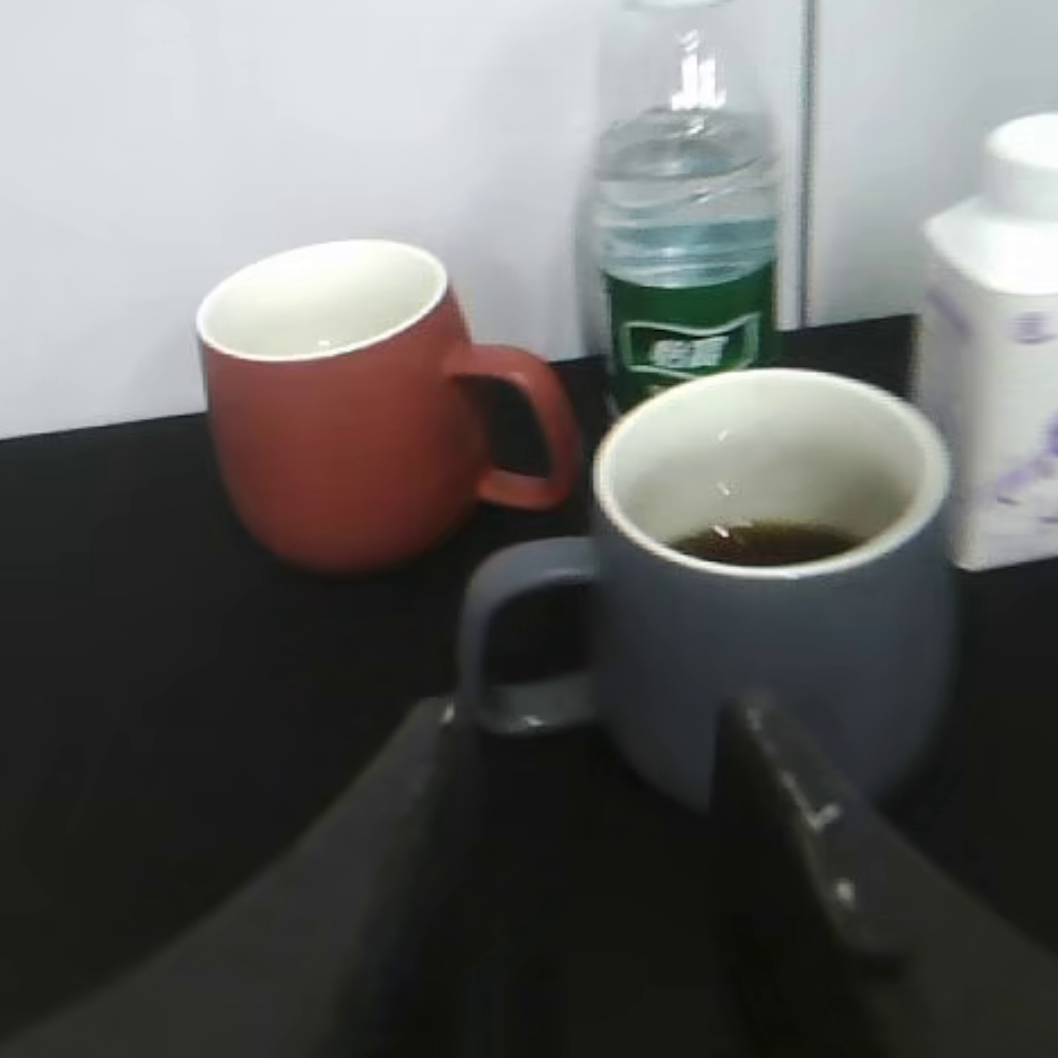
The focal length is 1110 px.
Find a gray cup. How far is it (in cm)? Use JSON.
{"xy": [779, 610], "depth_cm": 22.3}
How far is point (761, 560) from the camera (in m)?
0.27
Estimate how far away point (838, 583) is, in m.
0.22
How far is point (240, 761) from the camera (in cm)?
29.6
